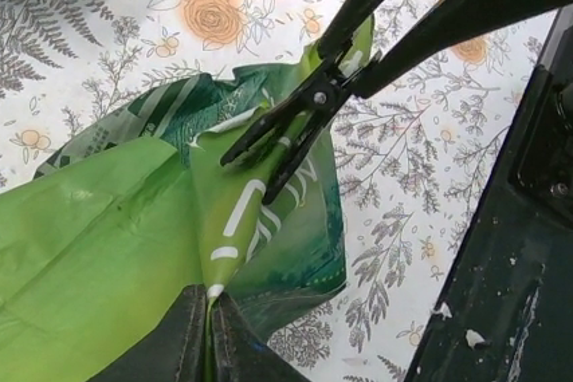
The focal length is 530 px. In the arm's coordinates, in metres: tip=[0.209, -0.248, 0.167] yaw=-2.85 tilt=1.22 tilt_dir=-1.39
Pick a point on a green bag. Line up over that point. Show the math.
Green bag: at (62, 260)
Going straight down, the gripper lands at: (130, 356)
Offset right in the image: about -0.041 m
Offset up in the image: about 0.013 m
Image right, in the arm's axes = (cos(yaw), sin(yaw)) = (cos(-2.85), sin(-2.85)) = (-0.958, -0.287)
Image up, in the arm's axes = (-sin(yaw), cos(yaw)) = (0.287, -0.958)
Move = offset right * image right + offset up * image up = -0.041 * (-0.958, -0.287) + 0.013 * (0.287, -0.958) = (0.043, -0.001) m
Goal = tip + move = (0.209, -0.248) + (0.043, -0.001) = (0.252, -0.249) m
Length of the move = sqrt(0.043^2 + (-0.001)^2) = 0.043 m
Lined up to begin with (within 0.02 m)? 0.043 >= 0.02, so no
